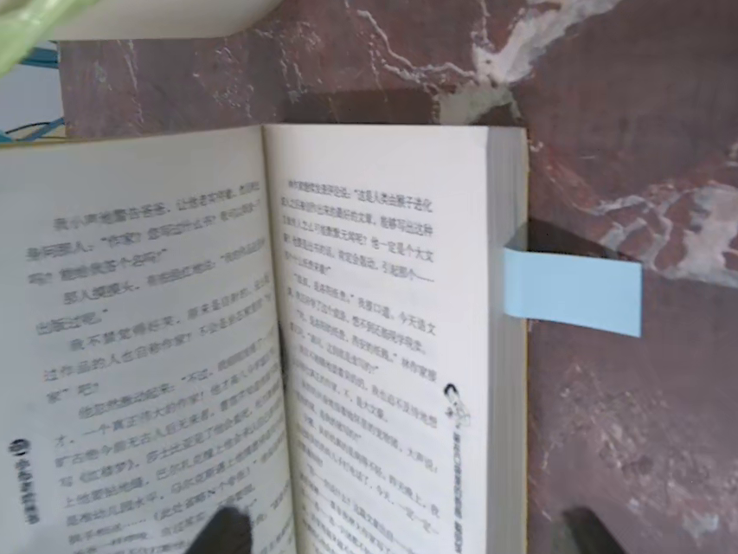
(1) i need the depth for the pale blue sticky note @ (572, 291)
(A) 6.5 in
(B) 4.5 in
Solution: A
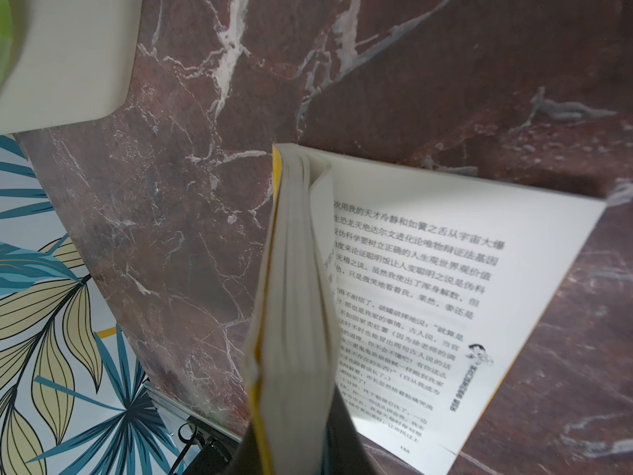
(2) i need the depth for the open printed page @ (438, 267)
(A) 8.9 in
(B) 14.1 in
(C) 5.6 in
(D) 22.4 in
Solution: C
